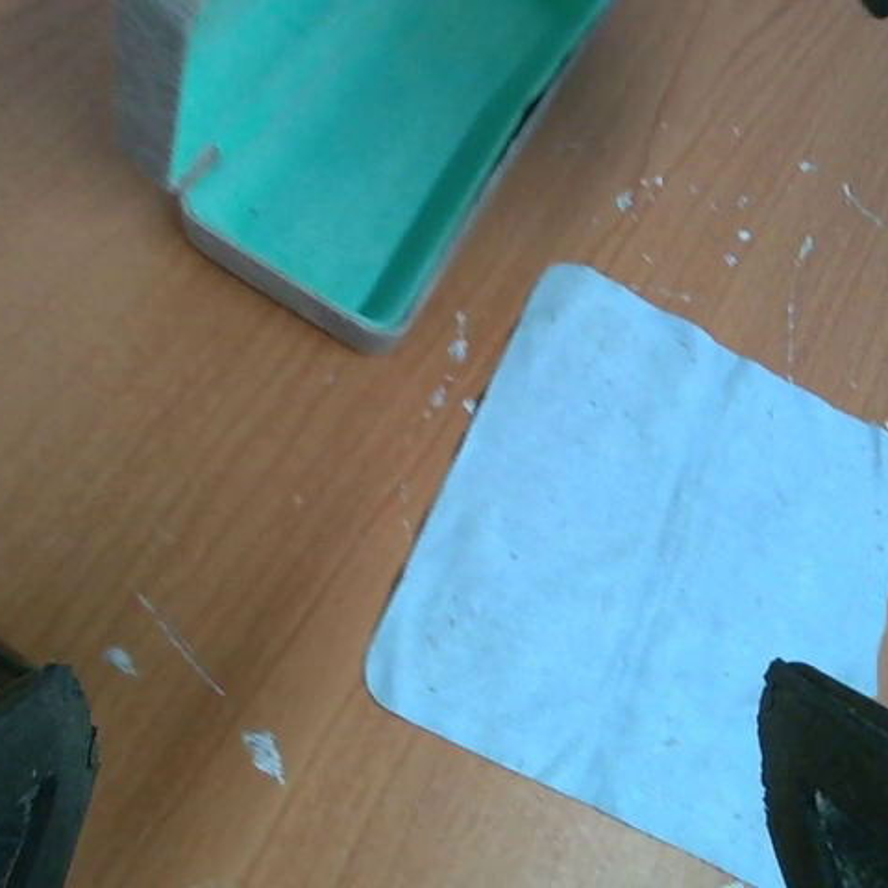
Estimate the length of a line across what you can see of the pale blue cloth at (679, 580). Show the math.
Physical size ≈ 13.5 cm
Opposite edges: (451, 472), (876, 673)
Size in pixels = sqrt((876 - 451)^2 + (673 - 472)^2) = 470 px
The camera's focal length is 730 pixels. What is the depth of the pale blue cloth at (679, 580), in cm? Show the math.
Depth = focal length * physical size / size in pixels = 730 * 13.5 / 470 = 21.0 cm
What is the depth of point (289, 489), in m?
0.181
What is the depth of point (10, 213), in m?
0.184
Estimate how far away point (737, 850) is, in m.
0.180
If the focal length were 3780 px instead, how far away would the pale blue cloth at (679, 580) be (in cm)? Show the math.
Depth = focal length * physical size / size in pixels = 3780 * 13.5 / 470 = 108.6 cm
